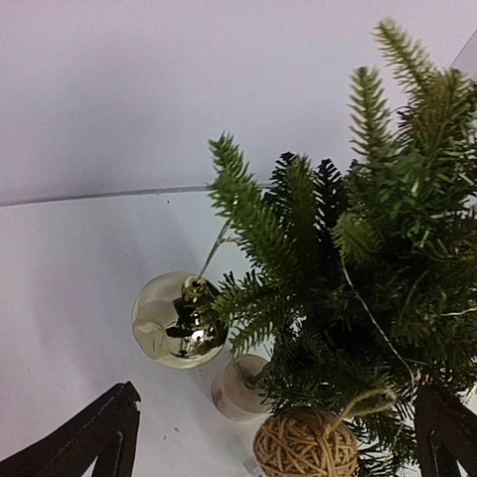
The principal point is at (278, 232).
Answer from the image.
(1) In cm, how far is the twine ball from the fingertips along x, y and z, given camera axes x right, y down, z forward? Positive values mean it lies in that axis's positive direction from the fingertips.
Solution: 1.4, 5.2, 4.9
(2) Assuming camera axes x right, y down, z forward, what's the position vector of the shiny gold bauble with respect to the gripper fingertips, in cm?
Solution: -5.4, -0.8, 7.5
